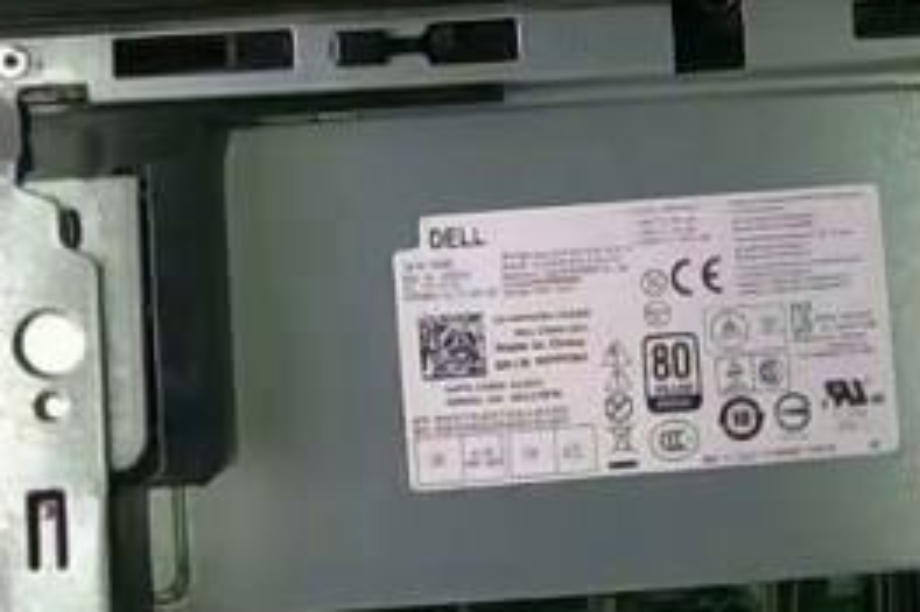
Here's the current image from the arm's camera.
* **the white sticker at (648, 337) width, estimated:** 41 mm
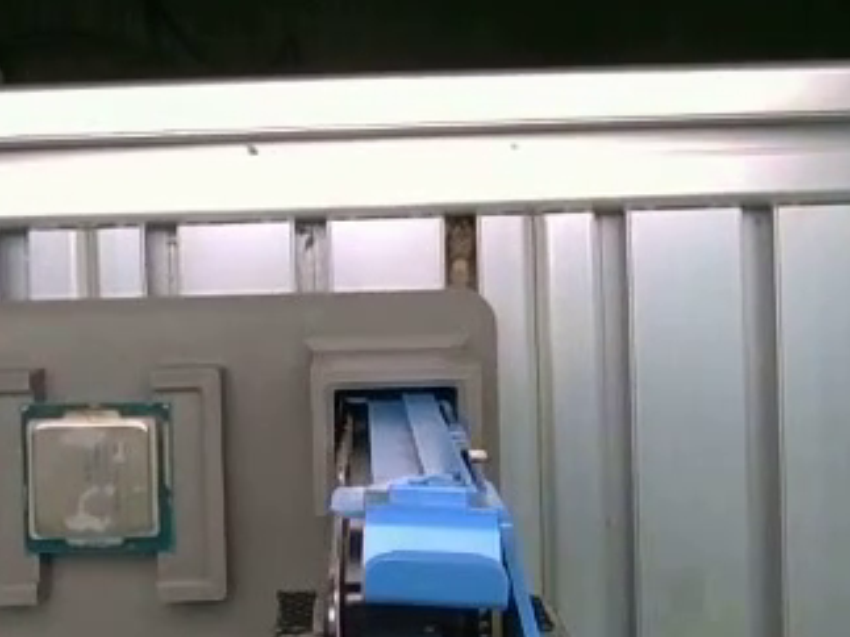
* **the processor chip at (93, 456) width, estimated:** 34 mm
